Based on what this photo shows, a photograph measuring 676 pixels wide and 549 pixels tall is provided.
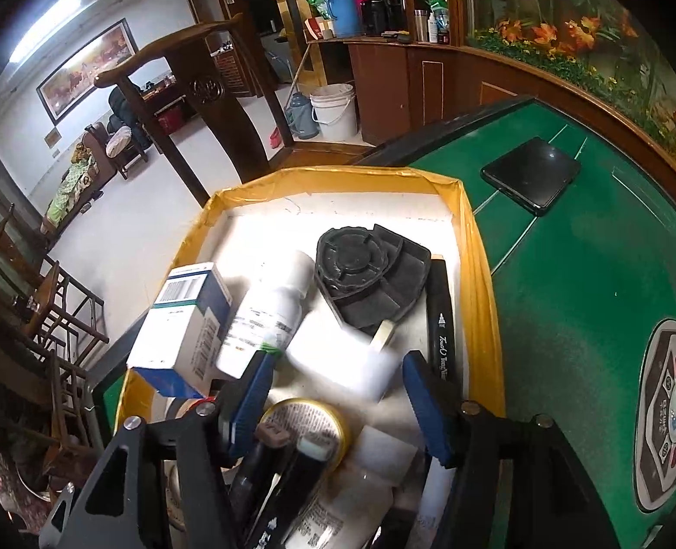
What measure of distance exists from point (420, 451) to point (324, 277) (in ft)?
0.336

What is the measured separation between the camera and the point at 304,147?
78.8cm

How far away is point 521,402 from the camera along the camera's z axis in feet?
0.382

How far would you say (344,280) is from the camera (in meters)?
0.142

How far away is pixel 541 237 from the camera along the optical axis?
175 millimetres

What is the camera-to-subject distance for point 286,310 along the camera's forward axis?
0.137 meters

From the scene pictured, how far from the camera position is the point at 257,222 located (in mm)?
199

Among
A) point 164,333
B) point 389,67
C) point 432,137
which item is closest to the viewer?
point 164,333

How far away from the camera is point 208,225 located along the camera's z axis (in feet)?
0.609

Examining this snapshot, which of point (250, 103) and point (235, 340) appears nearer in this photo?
point (235, 340)

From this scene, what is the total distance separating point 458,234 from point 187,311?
16.4 centimetres

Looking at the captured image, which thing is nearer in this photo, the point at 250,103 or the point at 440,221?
the point at 440,221

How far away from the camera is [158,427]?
0.061 metres

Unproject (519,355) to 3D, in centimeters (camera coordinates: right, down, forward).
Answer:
(11.3, 4.9, 13.2)

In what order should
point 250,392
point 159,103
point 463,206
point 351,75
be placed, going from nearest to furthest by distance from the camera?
point 250,392, point 463,206, point 351,75, point 159,103

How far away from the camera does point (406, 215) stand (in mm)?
176

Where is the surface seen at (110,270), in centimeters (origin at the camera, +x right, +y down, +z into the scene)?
(-173.5, -5.3, 149.1)

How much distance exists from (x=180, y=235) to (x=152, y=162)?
1.888 m

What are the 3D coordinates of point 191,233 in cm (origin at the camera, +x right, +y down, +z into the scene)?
(-10.6, -3.0, 17.0)

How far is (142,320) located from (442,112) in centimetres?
147.0

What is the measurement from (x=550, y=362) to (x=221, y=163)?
7.555 feet

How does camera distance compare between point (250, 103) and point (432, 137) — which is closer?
point (432, 137)

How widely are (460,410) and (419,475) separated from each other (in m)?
0.056
